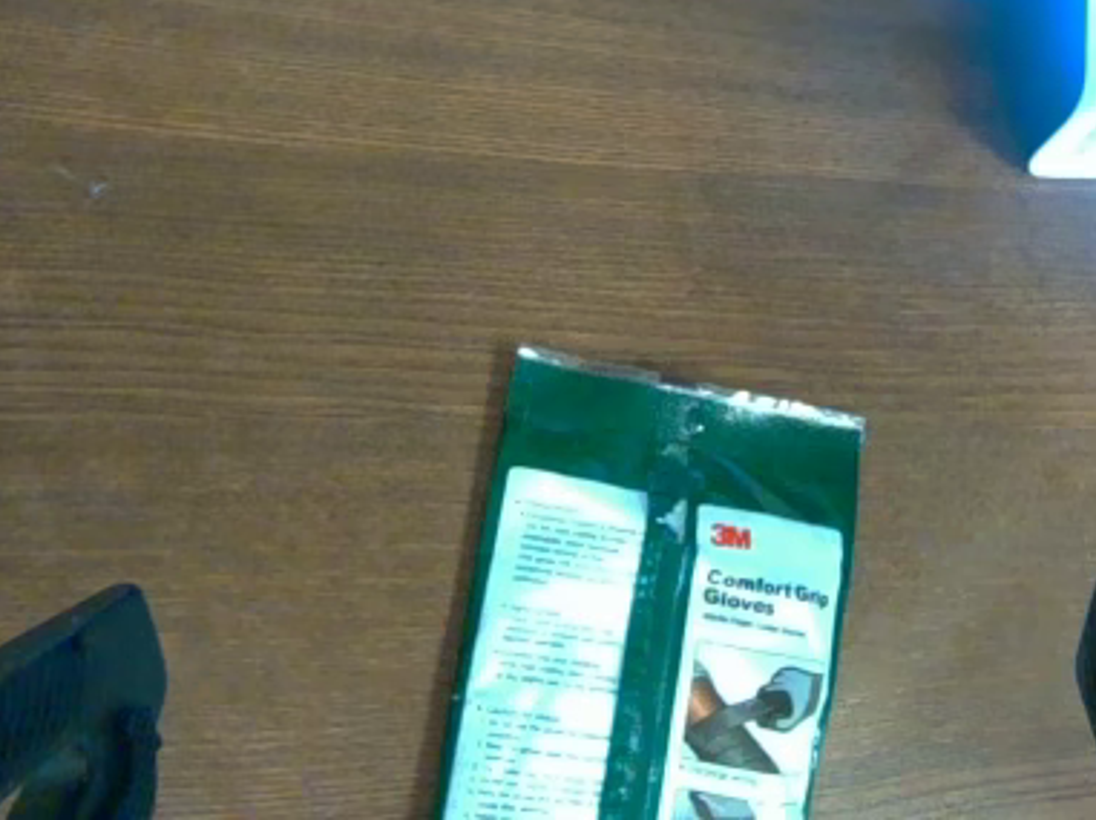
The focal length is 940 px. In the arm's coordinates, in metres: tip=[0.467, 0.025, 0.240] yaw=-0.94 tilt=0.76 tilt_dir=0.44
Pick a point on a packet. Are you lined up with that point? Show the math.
Packet: pixel (665, 548)
Spot straight below the gripper: (494, 593)
Offset right in the picture ≈ 0.061 m
Offset up in the picture ≈ 0.017 m
Picture right, in the arm's axes = (cos(yaw), sin(yaw)) = (cos(-0.94), sin(-0.94)) = (0.590, -0.808)
Picture up, in the arm's axes = (-sin(yaw), cos(yaw)) = (0.808, 0.590)
Move = offset right × picture right + offset up × picture up = 0.061 × (0.590, -0.808) + 0.017 × (0.808, 0.590) = (0.050, -0.039) m
New position = tip + move = (0.467, 0.025) + (0.050, -0.039) = (0.517, -0.014) m
Distance to move = √(0.050² + (-0.039)²) = 0.063 m
Lined up (within 0.02 m)? 0.063 ≥ 0.02, so no
